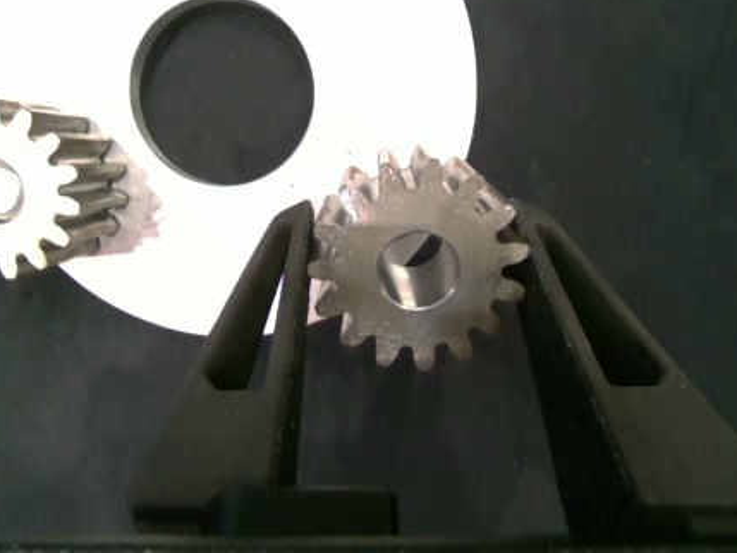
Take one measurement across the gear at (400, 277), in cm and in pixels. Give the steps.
True size ~ 4.1 cm
Edge pixels: (349, 344), (479, 175)
Apparent size = sqrt((479 - 349)**2 + (344 - 175)**2) = 213 px
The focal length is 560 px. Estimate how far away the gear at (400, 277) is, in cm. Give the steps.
Distance = focal length * true size / apparent size = 560 * 4.1 / 213 = 10.8 cm
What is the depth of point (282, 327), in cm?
8.5
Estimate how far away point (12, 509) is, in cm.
18.1
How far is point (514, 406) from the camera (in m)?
0.171
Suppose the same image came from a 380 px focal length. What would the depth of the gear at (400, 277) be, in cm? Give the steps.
Distance = focal length * true size / apparent size = 380 * 4.1 / 213 = 7.3 cm
